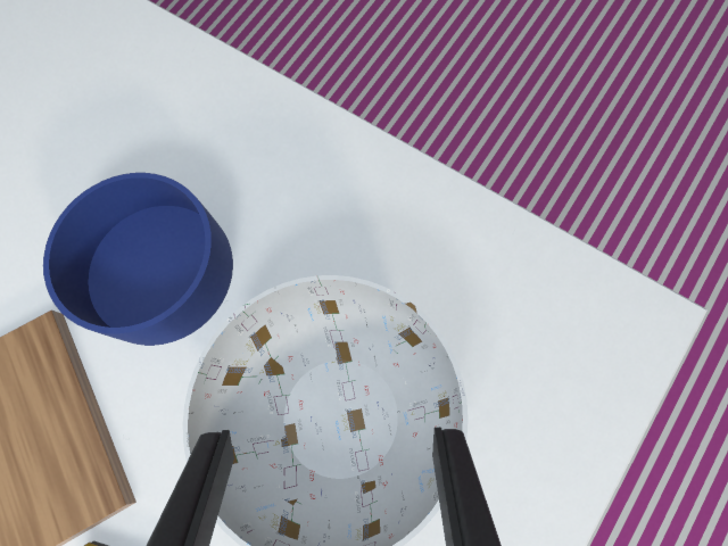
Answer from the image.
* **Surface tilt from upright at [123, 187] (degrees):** 0 degrees
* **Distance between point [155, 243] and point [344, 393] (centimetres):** 20.8 centimetres
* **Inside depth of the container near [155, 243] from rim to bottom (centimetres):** 5.1 centimetres
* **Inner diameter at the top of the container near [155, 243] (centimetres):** 12.0 centimetres
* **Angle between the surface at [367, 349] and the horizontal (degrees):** 47 degrees
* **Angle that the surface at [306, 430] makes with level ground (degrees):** 0 degrees
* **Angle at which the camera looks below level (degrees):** 72 degrees
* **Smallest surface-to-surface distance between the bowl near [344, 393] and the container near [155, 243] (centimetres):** 5.1 centimetres
